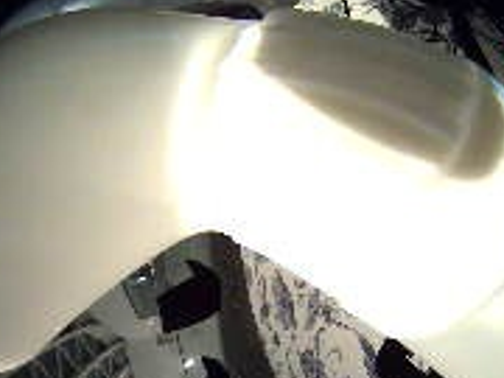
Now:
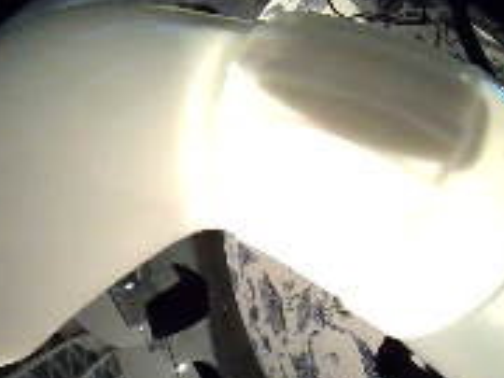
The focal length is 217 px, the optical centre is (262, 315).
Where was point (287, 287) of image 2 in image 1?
[296, 285]
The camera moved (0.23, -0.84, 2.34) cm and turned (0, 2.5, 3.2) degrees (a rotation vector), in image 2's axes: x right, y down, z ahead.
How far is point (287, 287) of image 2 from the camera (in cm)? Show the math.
Same point in image 1: (296, 285)
Lens distortion: small
Without the rotation = (296, 285) rotated by (0, -2.5, -3.2) degrees = (285, 284)
Parallax in y = 284 - 287 = -3 px, too small to triangulate
Depth by eye ≈ 34.7 cm
